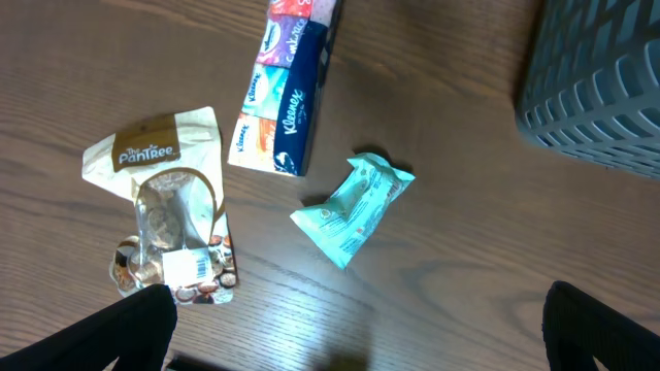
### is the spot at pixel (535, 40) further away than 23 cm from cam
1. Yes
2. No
1.

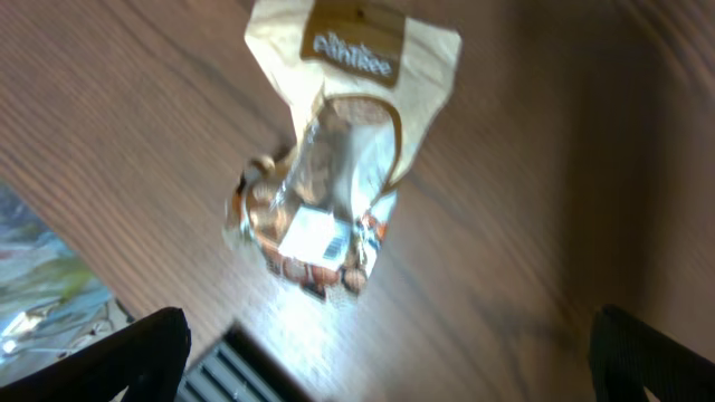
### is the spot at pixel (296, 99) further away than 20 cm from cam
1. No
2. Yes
2.

